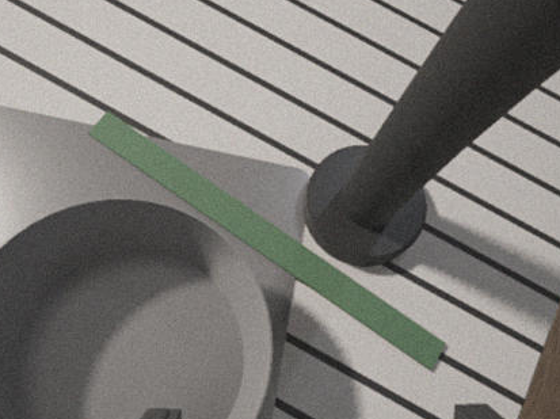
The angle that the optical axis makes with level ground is 69°.
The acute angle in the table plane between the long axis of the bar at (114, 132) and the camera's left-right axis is 34°.
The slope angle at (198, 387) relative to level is 0°.
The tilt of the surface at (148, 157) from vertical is 90°.
